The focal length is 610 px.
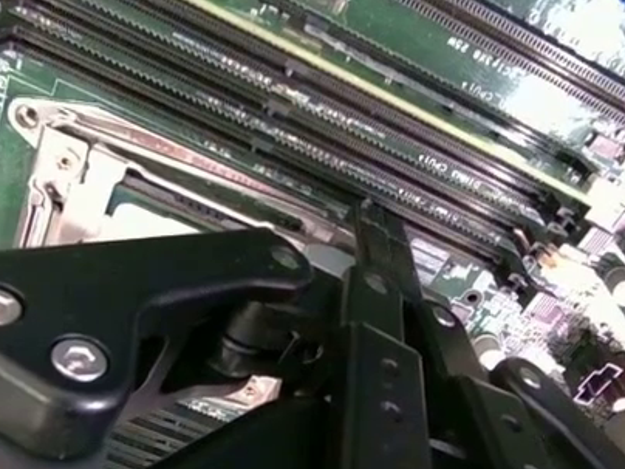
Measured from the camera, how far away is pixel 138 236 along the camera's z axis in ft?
0.519

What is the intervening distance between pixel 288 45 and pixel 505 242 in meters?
0.075

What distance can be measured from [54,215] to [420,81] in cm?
9.9

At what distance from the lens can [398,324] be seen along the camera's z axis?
10.9 centimetres

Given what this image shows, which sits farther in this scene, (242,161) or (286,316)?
(242,161)

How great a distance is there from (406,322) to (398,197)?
4.5cm

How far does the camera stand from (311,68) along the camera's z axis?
144mm

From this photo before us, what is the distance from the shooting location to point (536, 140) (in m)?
0.150

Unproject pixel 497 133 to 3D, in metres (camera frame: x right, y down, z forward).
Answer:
(0.045, -0.024, 0.150)

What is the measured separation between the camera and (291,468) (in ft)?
0.241

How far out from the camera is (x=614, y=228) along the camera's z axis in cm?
16.2

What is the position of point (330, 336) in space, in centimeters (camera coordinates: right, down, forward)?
(0.3, 1.7, 10.4)

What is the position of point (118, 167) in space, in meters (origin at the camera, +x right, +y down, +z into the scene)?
(-0.048, -0.016, 0.152)

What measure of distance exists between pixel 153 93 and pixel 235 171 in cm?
2.7

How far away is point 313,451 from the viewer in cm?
7.8

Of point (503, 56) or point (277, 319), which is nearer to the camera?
point (277, 319)

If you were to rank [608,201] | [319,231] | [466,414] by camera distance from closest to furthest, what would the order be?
1. [466,414]
2. [608,201]
3. [319,231]

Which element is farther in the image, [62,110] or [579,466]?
[62,110]

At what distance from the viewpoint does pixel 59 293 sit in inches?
3.14

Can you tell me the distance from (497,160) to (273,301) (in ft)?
0.247

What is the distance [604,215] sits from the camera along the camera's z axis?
143 millimetres

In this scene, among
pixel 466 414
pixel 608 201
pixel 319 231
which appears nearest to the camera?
pixel 466 414

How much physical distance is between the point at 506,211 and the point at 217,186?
7.4 cm
